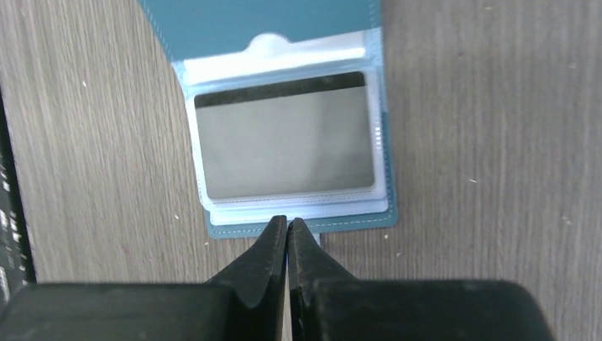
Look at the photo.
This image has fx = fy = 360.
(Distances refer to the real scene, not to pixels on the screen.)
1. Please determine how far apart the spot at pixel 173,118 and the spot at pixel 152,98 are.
Approximately 1.6cm
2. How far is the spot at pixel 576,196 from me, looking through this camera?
Approximately 17.4cm
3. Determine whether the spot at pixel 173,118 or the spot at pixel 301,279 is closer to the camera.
The spot at pixel 301,279
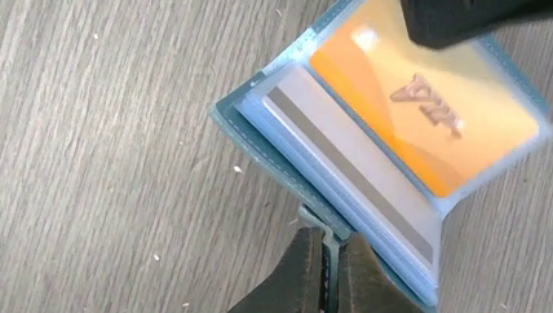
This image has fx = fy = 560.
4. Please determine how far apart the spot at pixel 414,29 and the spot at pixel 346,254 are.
Approximately 9.8cm
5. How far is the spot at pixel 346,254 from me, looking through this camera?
Approximately 12.2cm
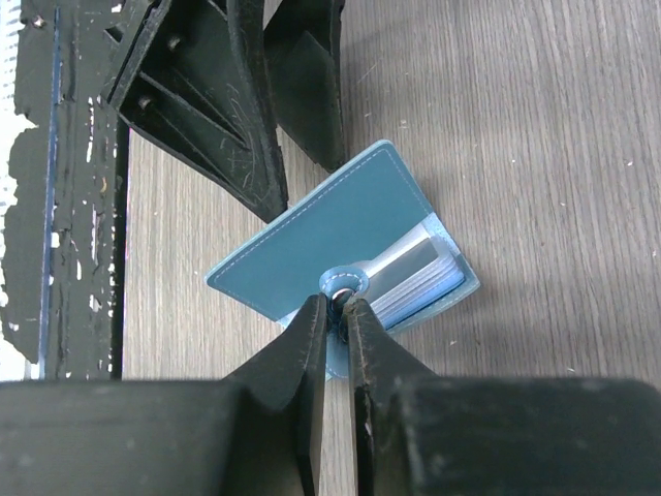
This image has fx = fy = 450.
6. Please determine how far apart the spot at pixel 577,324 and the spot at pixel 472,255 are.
Approximately 5.9cm
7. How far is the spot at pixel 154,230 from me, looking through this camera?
Approximately 30.2cm
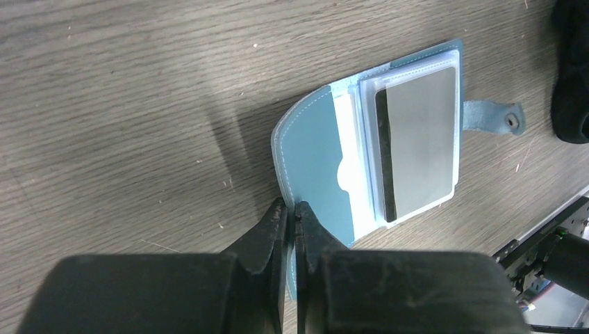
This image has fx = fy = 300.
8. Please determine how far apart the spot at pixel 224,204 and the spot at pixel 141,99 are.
Approximately 5.9cm
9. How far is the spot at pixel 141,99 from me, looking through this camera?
Approximately 11.4cm
